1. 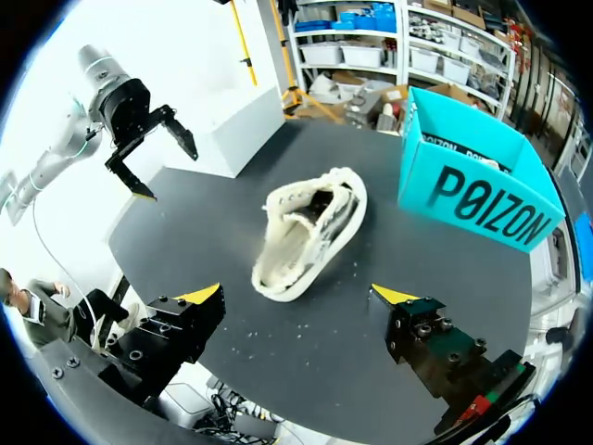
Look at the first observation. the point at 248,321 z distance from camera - 27.1 cm
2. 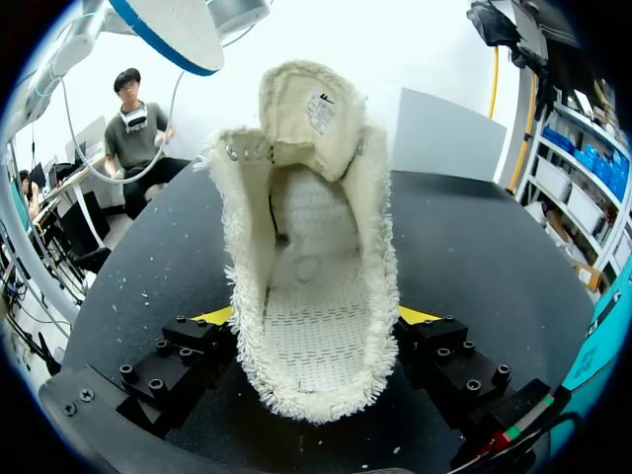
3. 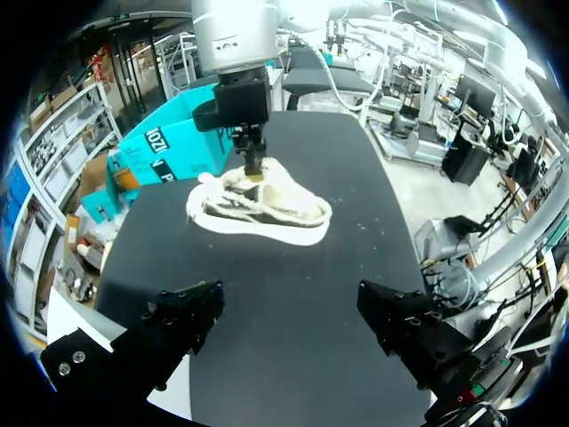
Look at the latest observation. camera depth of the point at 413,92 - 269.9 cm
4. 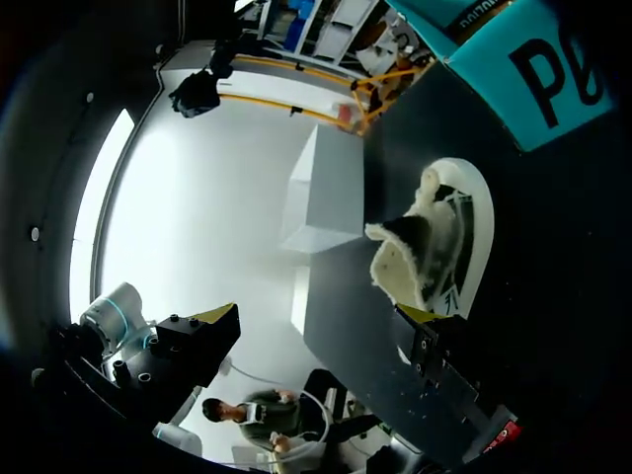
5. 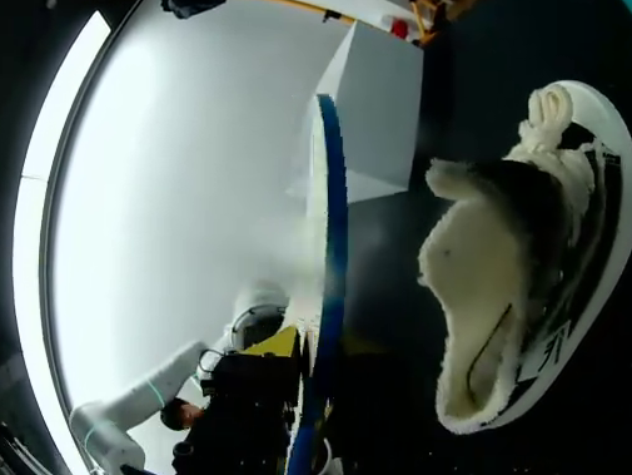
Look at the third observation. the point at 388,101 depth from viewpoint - 240.0 cm
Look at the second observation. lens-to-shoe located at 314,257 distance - 14.9 cm
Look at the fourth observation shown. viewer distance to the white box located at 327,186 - 47.3 cm
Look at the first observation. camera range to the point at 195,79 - 123.3 cm
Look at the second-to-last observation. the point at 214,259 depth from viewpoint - 149.1 cm
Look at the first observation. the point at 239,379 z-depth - 21.5 cm
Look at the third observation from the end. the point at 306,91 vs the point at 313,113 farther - the point at 306,91
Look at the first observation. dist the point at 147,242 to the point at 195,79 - 162.3 cm
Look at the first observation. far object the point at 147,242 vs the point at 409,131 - the point at 147,242
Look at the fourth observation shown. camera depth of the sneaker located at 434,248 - 16.9 cm
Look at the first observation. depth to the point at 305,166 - 44.9 cm
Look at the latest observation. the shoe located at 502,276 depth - 14.2 cm
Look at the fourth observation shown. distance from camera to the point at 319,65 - 170.2 cm
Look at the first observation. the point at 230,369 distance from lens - 22.5 cm
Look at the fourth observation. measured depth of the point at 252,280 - 155.9 cm
